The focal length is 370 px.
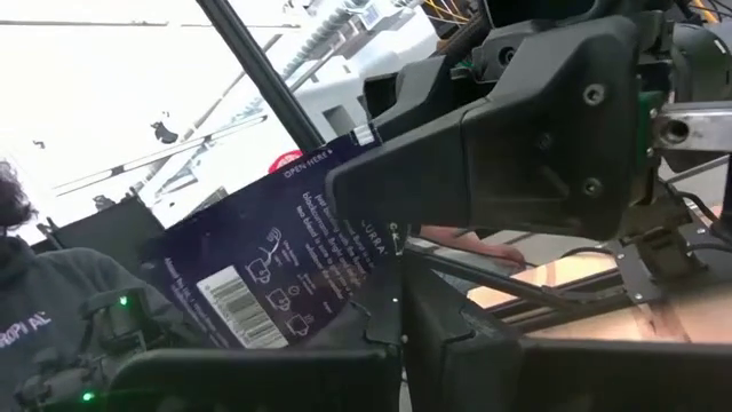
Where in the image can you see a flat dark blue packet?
[275, 275]

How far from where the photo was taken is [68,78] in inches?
132.82

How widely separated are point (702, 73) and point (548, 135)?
0.396ft

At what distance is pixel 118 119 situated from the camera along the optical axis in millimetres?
3751

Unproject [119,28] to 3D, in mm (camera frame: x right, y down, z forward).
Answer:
(-2344, -1747, 3542)

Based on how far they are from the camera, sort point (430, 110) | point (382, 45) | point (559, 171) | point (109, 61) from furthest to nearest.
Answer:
point (382, 45) → point (109, 61) → point (430, 110) → point (559, 171)

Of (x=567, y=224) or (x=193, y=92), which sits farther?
(x=193, y=92)

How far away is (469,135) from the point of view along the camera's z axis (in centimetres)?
10.0

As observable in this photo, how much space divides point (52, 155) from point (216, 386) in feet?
14.692

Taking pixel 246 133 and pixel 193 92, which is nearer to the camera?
pixel 193 92

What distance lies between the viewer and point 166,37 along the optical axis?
3.801 meters

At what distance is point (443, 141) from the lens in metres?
0.102

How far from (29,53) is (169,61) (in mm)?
1121

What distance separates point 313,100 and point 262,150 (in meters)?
1.172

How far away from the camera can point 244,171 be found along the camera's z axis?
4605mm

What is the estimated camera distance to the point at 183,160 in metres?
4.447

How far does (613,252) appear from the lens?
628mm

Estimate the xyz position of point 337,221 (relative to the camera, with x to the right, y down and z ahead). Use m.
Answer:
(-0.008, 0.004, 0.117)
